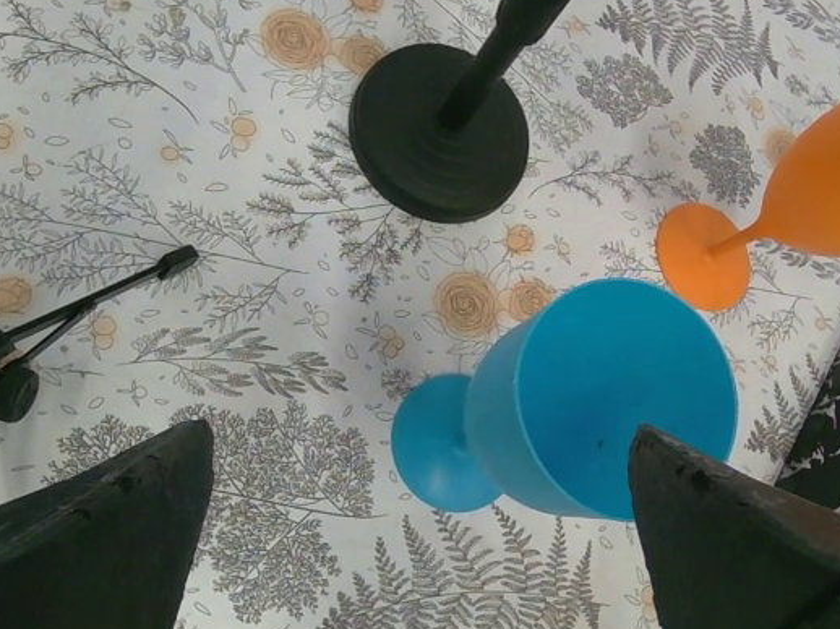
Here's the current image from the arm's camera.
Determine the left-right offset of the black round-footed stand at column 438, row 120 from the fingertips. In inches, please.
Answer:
Right 0.4 in
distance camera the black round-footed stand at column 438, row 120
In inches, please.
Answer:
15.6 in
